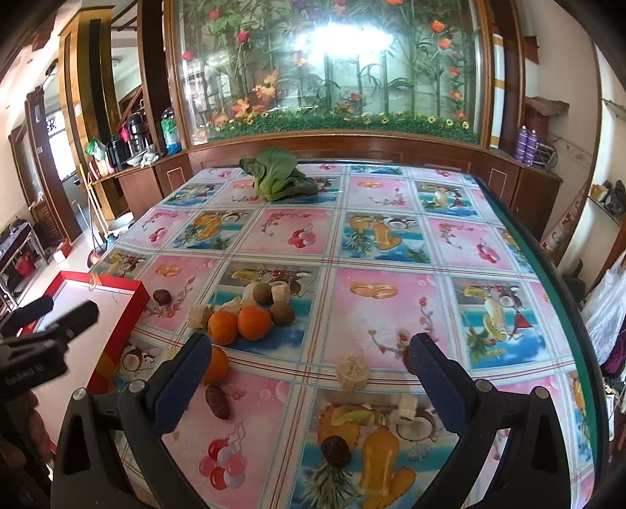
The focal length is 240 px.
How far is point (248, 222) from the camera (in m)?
0.393
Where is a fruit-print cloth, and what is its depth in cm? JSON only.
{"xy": [384, 251], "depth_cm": 31.0}
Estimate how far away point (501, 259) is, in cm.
27.8
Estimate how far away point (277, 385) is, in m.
0.184
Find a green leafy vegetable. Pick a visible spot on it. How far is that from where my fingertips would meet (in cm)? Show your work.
Where the fingertips would meet: at (312, 331), depth ≈ 12.9 cm
Green leafy vegetable: at (276, 174), depth ≈ 41.6 cm
Ahead = object depth - fingertip depth = 41.6 - 12.9 = 28.7 cm
Right of the fingertips ≈ -6.3 cm
Down from the fingertips ≈ -20.0 cm
Straight-line distance = √(ahead² + right² + down²) = √(28.7² + (-6.3)² + (-20.0)²) = 35.5 cm
